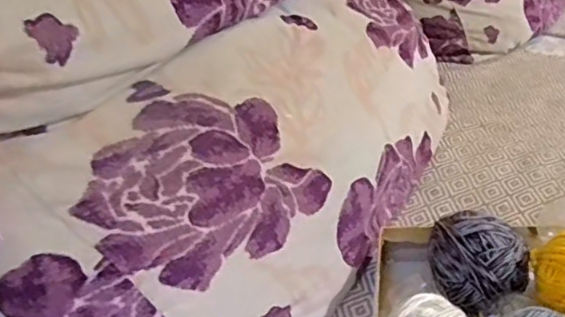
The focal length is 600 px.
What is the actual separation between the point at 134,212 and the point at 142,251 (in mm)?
31

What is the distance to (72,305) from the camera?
473mm

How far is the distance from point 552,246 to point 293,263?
236 mm

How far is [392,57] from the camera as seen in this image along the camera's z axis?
0.695 metres

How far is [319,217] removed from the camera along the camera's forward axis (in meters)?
0.563

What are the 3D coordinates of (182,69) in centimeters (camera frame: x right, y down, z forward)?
(-8.1, -7.6, 53.6)

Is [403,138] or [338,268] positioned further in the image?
[403,138]

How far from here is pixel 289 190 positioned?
54.9 cm

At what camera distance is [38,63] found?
0.449 meters

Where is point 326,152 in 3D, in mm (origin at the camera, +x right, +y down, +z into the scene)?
(44, -6, 583)

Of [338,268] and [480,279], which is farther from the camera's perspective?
[338,268]

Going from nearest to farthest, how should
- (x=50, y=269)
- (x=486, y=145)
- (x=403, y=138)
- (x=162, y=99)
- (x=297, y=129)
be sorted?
(x=50, y=269), (x=162, y=99), (x=297, y=129), (x=403, y=138), (x=486, y=145)

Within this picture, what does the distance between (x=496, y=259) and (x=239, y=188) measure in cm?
23.7

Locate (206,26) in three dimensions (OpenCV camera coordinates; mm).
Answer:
(-61, -113, 536)

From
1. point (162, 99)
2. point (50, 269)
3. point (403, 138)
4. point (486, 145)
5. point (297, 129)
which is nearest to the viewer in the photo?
point (50, 269)

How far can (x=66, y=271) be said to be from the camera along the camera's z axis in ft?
1.549

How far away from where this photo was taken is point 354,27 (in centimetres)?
67.4

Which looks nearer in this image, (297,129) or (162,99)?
(162,99)

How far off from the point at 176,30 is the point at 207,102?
64 mm

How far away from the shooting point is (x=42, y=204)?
0.479 meters

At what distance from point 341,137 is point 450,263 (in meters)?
0.167

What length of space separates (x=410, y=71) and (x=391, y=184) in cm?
15.8

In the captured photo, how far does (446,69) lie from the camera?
0.987 metres
